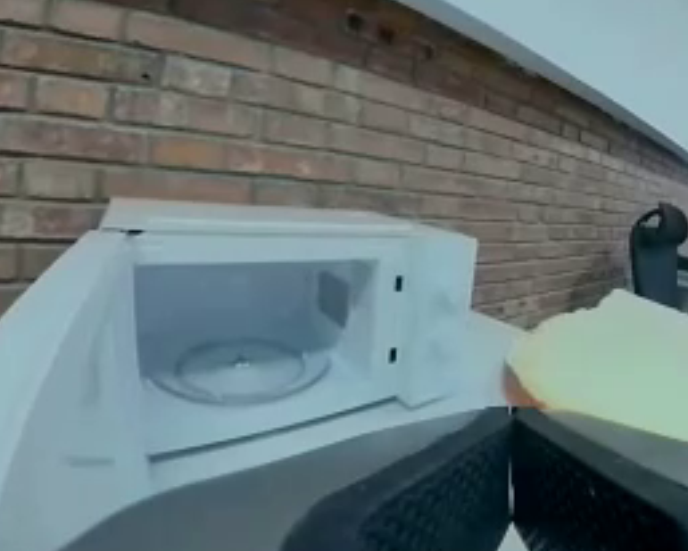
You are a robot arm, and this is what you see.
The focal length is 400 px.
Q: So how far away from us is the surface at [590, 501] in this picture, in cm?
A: 7.0
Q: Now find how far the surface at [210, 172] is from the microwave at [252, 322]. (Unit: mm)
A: 258
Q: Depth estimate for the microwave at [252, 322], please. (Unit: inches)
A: 29.2
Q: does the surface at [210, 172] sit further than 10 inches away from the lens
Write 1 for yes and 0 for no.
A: 1
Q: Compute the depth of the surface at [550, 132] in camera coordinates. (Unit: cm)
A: 105.9
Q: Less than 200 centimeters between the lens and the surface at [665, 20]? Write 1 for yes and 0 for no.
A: 1
